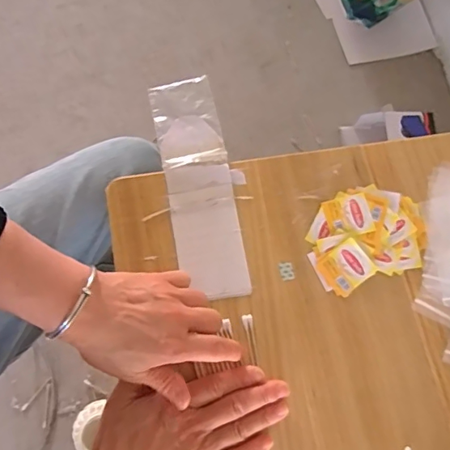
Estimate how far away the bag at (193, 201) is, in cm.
51.2
